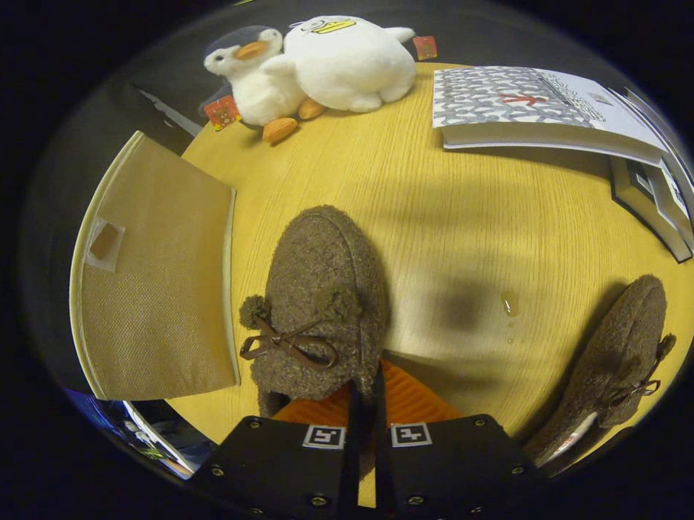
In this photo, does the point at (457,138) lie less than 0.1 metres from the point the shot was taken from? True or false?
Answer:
false
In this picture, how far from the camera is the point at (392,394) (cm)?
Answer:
9.3 centimetres
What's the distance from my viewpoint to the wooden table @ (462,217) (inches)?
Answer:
6.6 inches
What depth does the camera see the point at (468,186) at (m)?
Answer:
0.173 metres
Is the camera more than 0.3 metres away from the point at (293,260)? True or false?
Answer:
false
